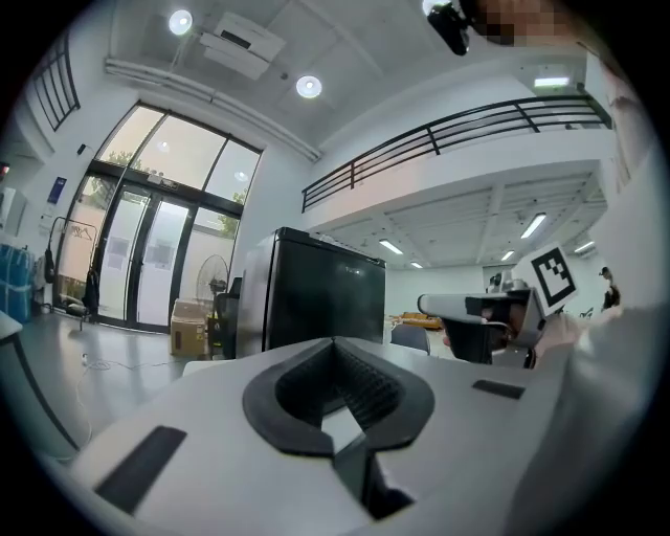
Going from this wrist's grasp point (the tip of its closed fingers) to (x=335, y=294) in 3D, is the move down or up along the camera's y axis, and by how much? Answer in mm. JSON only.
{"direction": "down", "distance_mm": 39}

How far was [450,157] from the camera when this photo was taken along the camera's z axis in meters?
1.649

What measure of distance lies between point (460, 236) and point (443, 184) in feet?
8.758

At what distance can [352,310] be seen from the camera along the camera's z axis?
498 millimetres

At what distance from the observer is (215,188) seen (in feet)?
9.602

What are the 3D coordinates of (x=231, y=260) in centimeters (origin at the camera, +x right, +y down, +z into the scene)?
(-226.2, -8.0, 314.4)

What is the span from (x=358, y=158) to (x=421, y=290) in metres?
6.474

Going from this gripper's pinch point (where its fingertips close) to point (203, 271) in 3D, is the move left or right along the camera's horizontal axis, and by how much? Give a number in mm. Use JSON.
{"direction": "left", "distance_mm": 2355}

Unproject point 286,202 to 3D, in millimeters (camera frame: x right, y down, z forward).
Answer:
(-1290, -1660, 4018)

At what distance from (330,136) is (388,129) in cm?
178.7

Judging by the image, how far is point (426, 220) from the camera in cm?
313.2

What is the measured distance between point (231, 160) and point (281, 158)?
1.365 meters

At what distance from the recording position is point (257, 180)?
3.484m

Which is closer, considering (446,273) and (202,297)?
(202,297)

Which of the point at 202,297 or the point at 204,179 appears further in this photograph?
the point at 204,179

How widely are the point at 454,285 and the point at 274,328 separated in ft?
26.098

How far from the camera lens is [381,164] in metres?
2.708

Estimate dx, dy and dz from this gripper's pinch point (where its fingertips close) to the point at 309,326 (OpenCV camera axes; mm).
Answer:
(-73, 112, 289)

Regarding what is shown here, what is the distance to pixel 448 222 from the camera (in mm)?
3040

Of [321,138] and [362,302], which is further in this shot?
[321,138]

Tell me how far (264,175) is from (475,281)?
8.609 metres

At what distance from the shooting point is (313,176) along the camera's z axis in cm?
443.2

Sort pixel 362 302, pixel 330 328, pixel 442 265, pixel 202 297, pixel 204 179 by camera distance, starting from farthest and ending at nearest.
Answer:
1. pixel 442 265
2. pixel 204 179
3. pixel 202 297
4. pixel 362 302
5. pixel 330 328

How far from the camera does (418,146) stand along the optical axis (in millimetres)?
2160

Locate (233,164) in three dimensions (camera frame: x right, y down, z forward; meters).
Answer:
(-2.562, -2.540, 3.255)

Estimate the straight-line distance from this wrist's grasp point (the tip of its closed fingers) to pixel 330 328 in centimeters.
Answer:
35.6

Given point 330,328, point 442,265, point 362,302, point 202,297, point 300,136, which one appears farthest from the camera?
point 442,265
